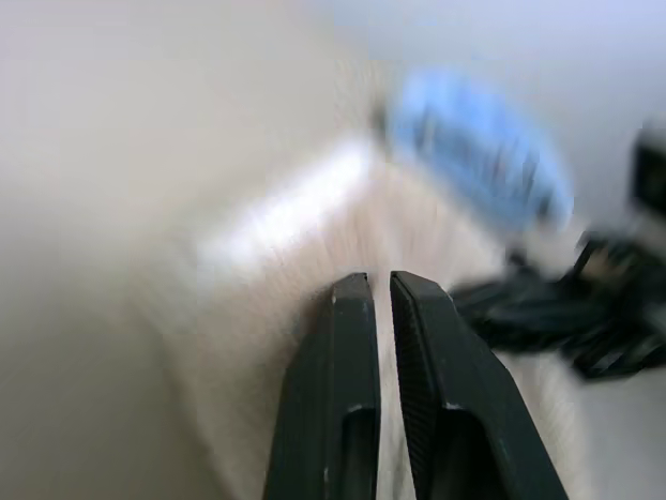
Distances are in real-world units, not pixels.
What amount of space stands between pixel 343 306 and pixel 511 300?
113 mm

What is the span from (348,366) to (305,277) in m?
0.041

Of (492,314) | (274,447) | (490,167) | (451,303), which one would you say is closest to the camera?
(274,447)

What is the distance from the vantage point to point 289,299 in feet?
0.318

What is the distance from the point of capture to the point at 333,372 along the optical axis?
0.064 meters

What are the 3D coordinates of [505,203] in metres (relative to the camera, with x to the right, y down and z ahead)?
(0.147, -0.039, 0.358)

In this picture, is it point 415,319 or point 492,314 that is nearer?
point 415,319

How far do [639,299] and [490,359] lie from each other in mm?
132

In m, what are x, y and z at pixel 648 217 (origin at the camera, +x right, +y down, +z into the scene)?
(0.135, -0.014, 0.178)

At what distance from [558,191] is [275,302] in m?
0.321

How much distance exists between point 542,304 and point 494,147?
0.234 m

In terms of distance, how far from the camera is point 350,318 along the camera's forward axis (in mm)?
74

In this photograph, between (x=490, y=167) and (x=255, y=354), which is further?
(x=490, y=167)

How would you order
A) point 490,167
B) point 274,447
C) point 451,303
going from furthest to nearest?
point 490,167 > point 451,303 > point 274,447

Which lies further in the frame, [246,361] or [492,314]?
[492,314]

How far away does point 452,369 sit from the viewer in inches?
2.51

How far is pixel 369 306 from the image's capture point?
7.8 cm

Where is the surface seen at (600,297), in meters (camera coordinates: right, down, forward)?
(0.110, 0.019, 0.171)

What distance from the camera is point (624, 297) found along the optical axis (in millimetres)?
165

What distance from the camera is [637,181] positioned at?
0.584ft

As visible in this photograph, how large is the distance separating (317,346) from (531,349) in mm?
128

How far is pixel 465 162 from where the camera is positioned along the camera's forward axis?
365 mm

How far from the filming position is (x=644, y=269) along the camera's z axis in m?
0.166
